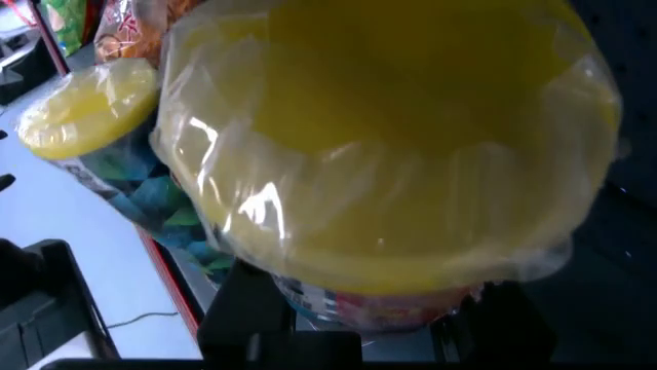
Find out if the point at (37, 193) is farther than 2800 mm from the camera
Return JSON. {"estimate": false}
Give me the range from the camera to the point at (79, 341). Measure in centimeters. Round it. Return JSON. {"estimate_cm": 45}
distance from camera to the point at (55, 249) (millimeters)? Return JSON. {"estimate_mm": 549}
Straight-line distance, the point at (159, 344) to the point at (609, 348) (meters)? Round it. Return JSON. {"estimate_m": 1.39}
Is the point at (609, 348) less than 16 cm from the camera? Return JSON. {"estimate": false}
